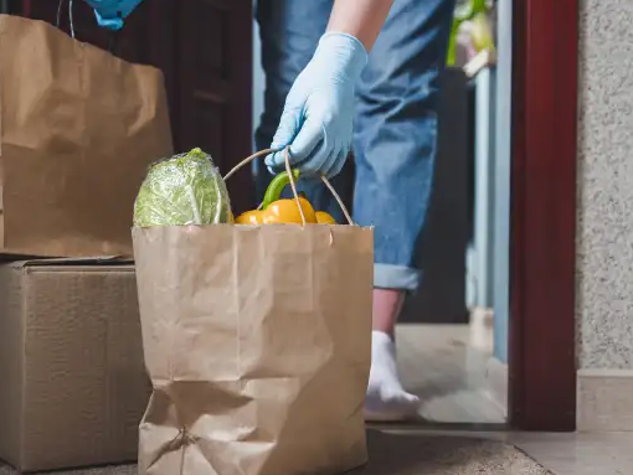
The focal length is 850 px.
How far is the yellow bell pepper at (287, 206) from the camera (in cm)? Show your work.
Edges: (235, 221), (336, 221)
True span ≈ 12.9 cm
Span in pixels = 336 − 235 = 101 px
Distance = focal length × true span ÷ span in pixels = 850 × 12.9 ÷ 101 = 108.6 cm
